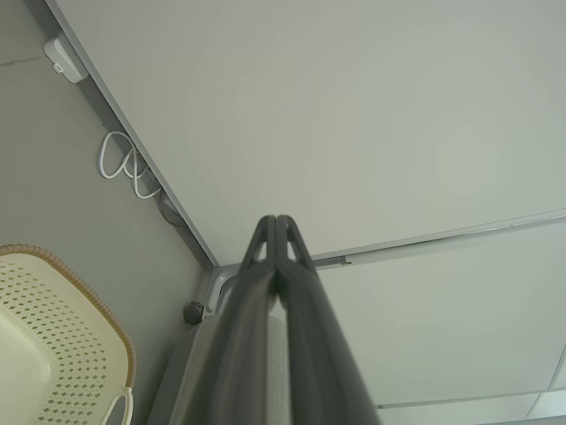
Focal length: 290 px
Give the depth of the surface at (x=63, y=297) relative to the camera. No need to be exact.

39 cm.

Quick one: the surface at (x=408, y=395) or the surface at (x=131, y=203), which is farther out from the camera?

The surface at (x=408, y=395).

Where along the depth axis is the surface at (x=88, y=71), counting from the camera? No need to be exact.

60 cm.

